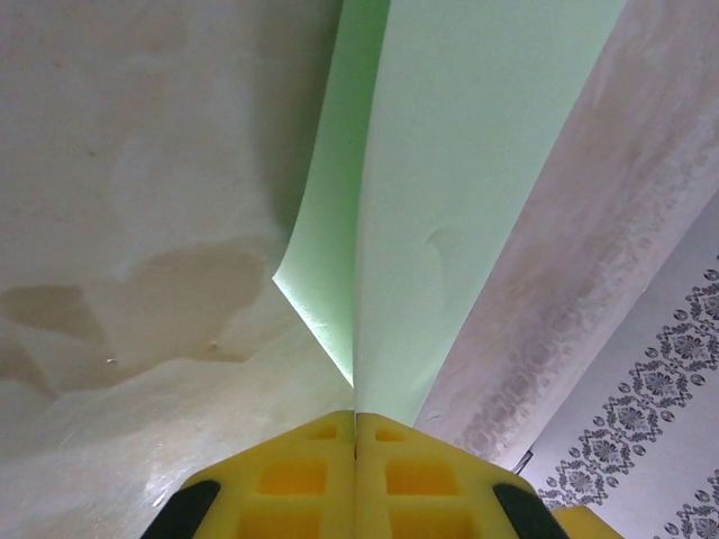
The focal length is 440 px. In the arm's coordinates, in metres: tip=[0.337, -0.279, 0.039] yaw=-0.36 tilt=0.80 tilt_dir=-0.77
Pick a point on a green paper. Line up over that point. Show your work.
Green paper: at (316, 274)
Where the gripper would land: (290, 368)
Gap right in the image ≈ 0.008 m
Gap up in the image ≈ 0.027 m
Image right, in the arm's axes = (cos(yaw), sin(yaw)) = (cos(-0.36), sin(-0.36)) = (0.936, -0.352)
Image up, in the arm's axes = (-sin(yaw), cos(yaw)) = (0.352, 0.936)
Move = gap right · image right + gap up · image up = 0.008 · (0.936, -0.352) + 0.027 · (0.352, 0.936) = (0.017, 0.022) m
Target = tip + move = (0.337, -0.279) + (0.017, 0.022) = (0.354, -0.257) m
Distance to move = √(0.017² + 0.022²) = 0.028 m
Already lined up (within 0.02 m)? 0.028 ≥ 0.02, so no
